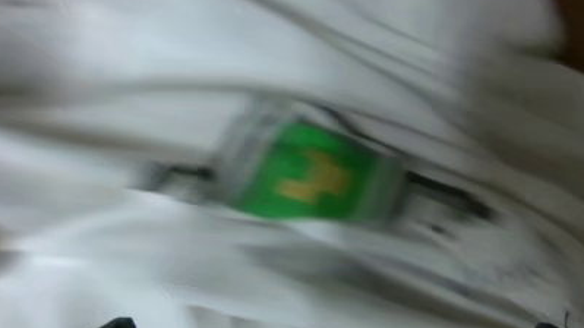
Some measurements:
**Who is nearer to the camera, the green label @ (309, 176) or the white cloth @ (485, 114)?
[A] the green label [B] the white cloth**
[A]

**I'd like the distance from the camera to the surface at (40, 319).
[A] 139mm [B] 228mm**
[B]

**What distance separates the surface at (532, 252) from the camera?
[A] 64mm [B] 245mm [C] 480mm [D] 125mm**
[B]

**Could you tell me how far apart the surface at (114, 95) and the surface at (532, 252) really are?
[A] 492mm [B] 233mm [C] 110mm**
[B]

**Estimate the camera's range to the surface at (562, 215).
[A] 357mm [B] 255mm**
[B]

